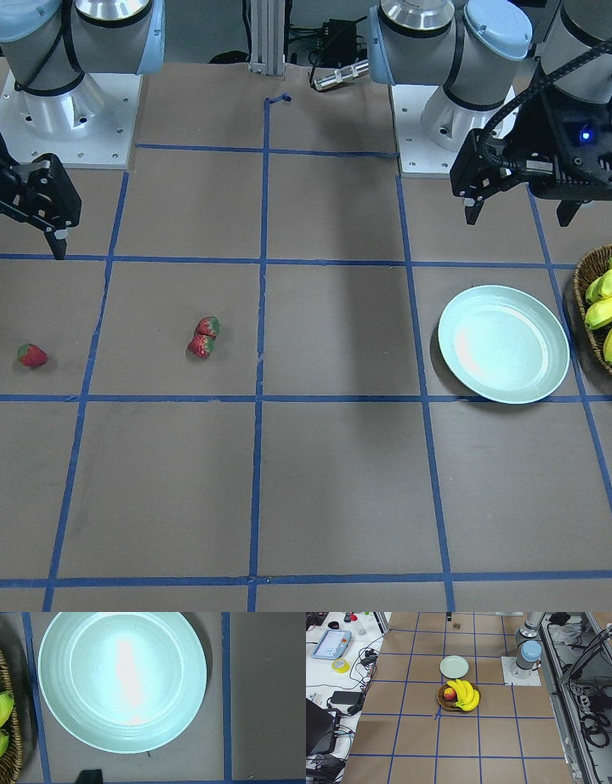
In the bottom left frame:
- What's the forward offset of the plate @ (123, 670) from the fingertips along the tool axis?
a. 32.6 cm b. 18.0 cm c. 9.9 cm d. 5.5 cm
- a
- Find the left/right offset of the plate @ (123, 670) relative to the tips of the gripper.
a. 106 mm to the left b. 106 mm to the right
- a
